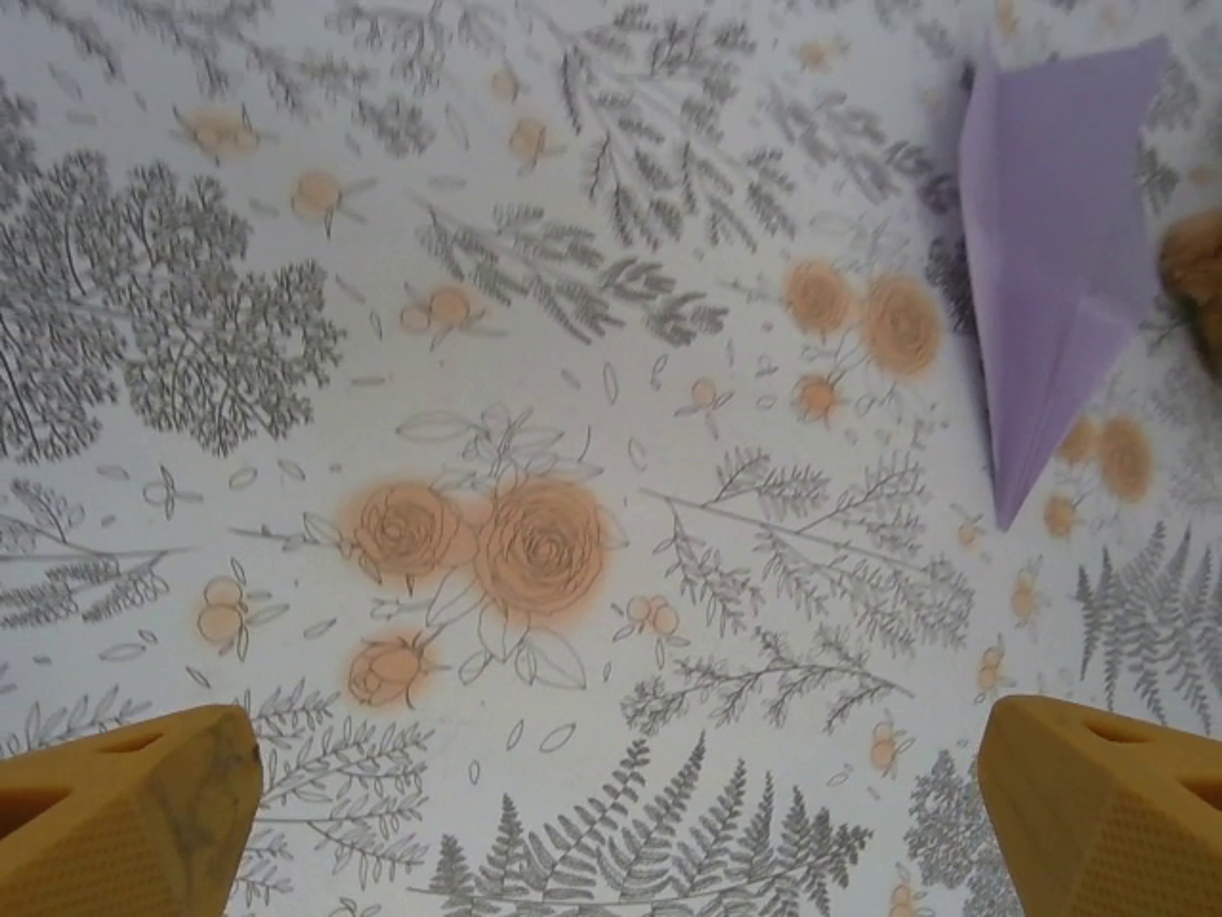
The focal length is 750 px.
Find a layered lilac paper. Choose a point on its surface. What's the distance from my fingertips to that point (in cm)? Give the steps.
Where the fingertips would meet: pixel (618, 738), depth ≈ 9.3 cm
Layered lilac paper: pixel (1054, 220), depth ≈ 32.8 cm
Forward = object depth − fingertip depth = 32.8 − 9.3 = 23.5 cm
Right of the fingertips ≈ 19.7 cm
Down from the fingertips ≈ -14.0 cm
Distance = √(forward² + right² + down²) = √(23.5² + 19.7² + (-14.0)²) = 33.7 cm
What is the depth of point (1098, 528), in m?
0.338
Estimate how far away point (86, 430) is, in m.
0.185
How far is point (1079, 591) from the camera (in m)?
0.329
